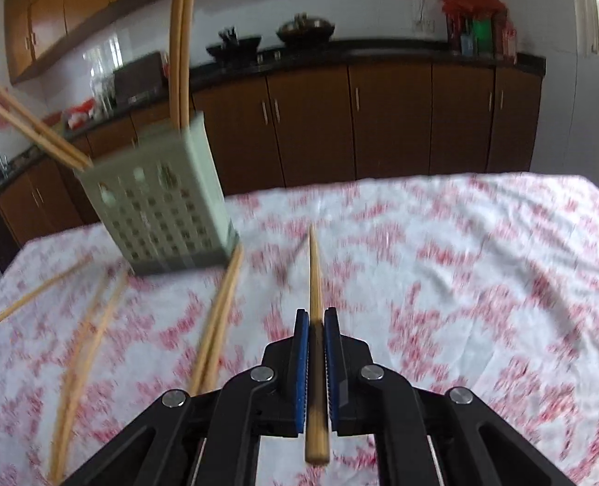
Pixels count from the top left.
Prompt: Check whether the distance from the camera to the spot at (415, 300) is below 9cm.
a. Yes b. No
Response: b

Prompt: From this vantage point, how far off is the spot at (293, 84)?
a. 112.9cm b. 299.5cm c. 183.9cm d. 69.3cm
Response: a

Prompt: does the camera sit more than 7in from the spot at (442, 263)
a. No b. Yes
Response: b

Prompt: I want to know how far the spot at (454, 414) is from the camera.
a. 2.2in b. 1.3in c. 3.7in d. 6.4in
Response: a

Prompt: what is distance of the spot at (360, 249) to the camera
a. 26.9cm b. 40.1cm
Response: a

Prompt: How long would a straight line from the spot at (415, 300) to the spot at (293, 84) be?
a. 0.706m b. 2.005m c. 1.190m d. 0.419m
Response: c

